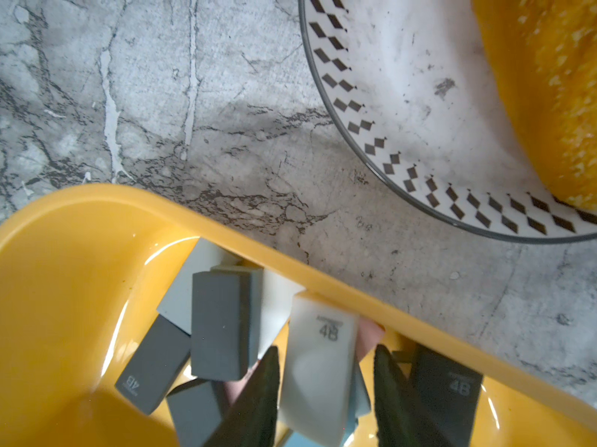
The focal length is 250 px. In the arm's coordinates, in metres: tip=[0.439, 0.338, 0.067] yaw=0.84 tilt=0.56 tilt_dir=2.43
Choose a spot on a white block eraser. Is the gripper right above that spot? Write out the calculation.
White block eraser: at (320, 382)
Going straight down, the gripper lands at: (329, 363)
Error right in the image ≈ -0.003 m
Error up in the image ≈ -0.007 m
Image right, in the arm's axes = (cos(yaw), sin(yaw)) = (cos(0.84), sin(0.84)) = (0.667, 0.745)
Image up, in the arm's axes = (-sin(yaw), cos(yaw)) = (-0.745, 0.667)
Move = error right × image right + error up × image up = -0.003 × (0.667, 0.745) + (-0.007) × (-0.745, 0.667) = (0.003, -0.007) m
Target = tip + move = (0.439, 0.338) + (0.003, -0.007) = (0.442, 0.331) m
Length of the move = √(0.003² + (-0.007)²) = 0.008 m
Lined up (within 0.02 m)? 0.008 < 0.02, so yes
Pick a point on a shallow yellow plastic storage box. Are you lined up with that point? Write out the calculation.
Shallow yellow plastic storage box: at (52, 281)
Going straight down, the gripper lands at: (329, 363)
Error right in the image ≈ -0.117 m
Error up in the image ≈ 0.026 m
Image right, in the arm's axes = (cos(yaw), sin(yaw)) = (cos(0.84), sin(0.84)) = (0.667, 0.745)
Image up, in the arm's axes = (-sin(yaw), cos(yaw)) = (-0.745, 0.667)
Move = error right × image right + error up × image up = -0.117 × (0.667, 0.745) + 0.026 × (-0.745, 0.667) = (-0.097, -0.070) m
Target = tip + move = (0.439, 0.338) + (-0.097, -0.070) = (0.342, 0.268) m
Length of the move = √((-0.097)² + (-0.070)²) = 0.120 m
Lined up (within 0.02 m)? 0.120 ≥ 0.02, so no
